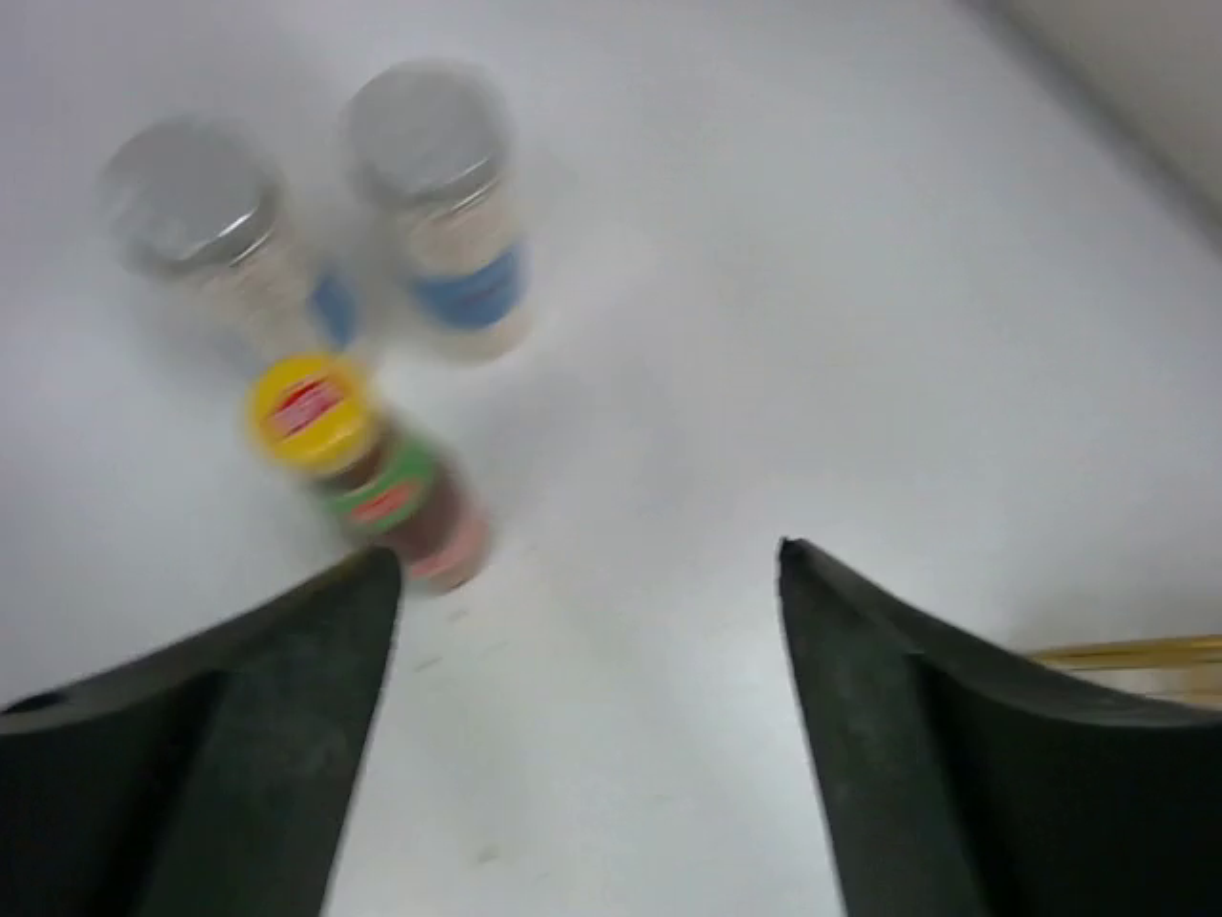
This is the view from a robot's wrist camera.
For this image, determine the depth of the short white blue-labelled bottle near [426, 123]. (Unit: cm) 29.0 cm
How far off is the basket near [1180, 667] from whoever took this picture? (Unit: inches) 14.0 in
